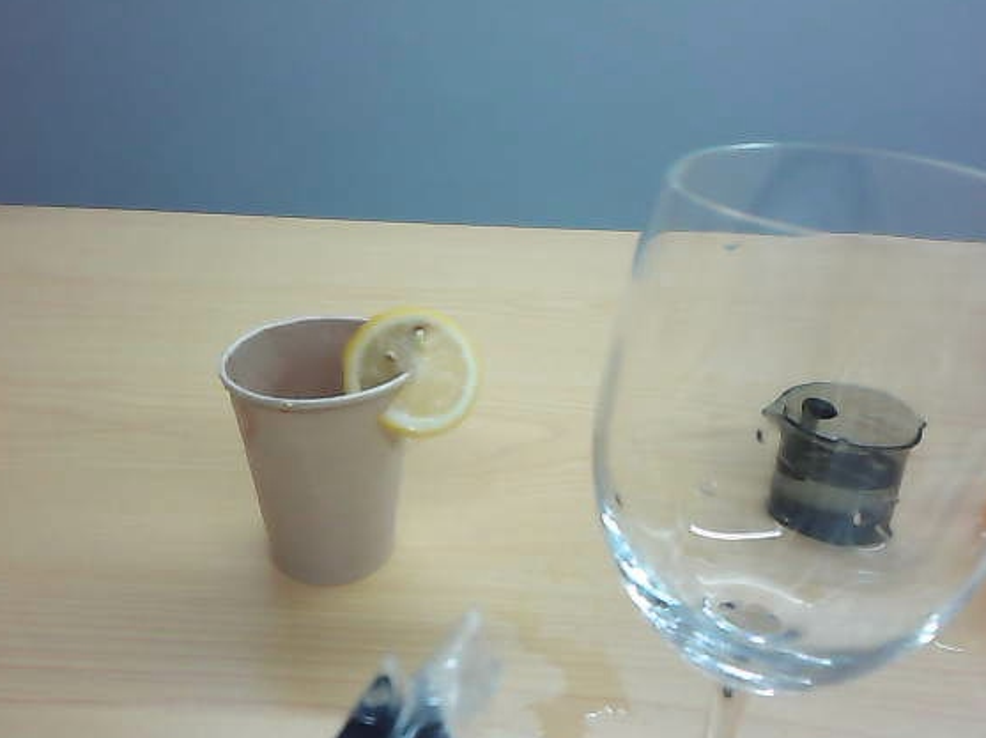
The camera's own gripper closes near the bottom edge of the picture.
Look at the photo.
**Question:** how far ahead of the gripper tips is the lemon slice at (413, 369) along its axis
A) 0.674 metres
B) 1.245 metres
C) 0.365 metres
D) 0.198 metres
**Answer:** D)

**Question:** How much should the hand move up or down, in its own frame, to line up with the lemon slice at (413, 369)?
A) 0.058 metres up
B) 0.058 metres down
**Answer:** B)

